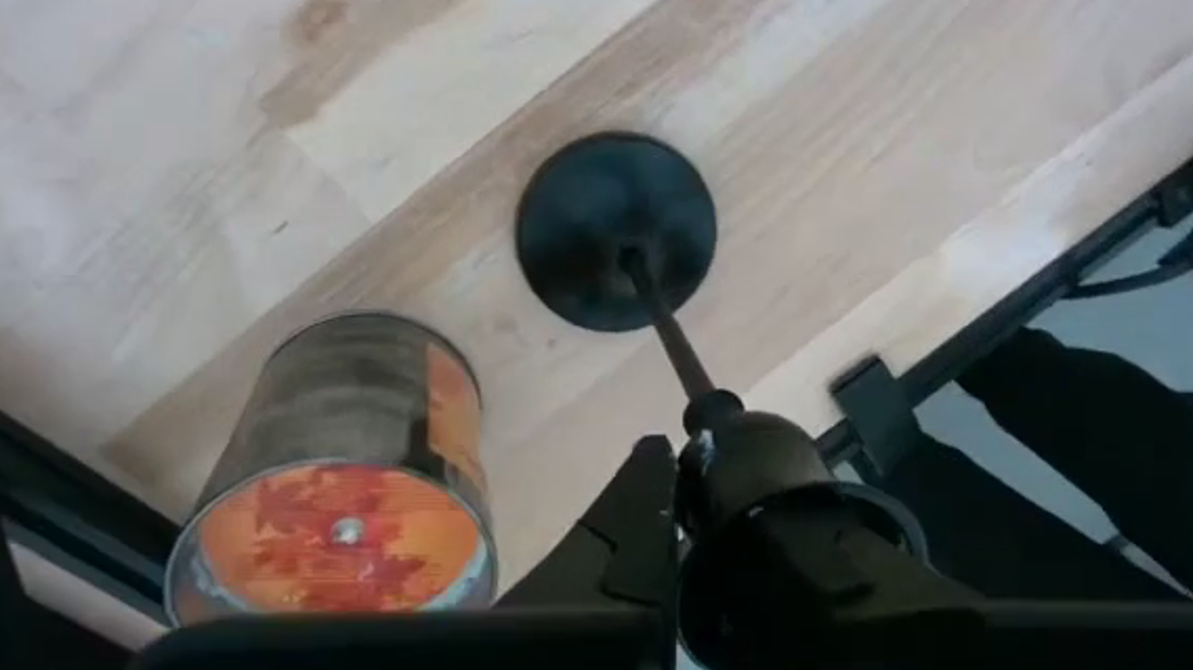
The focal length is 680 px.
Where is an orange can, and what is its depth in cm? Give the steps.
Position in the image: (337, 526)
Endpoints: (213, 472), (477, 456)
Size in the image = √((477 − 213)² + (472 − 456)²) = 264 px
Physical size ≈ 6.6 cm
Depth = focal length × physical size ÷ size in the image = 680 × 6.6 ÷ 264 = 17.0 cm
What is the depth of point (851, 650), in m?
0.052
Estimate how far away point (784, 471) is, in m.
0.087
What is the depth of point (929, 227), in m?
0.268
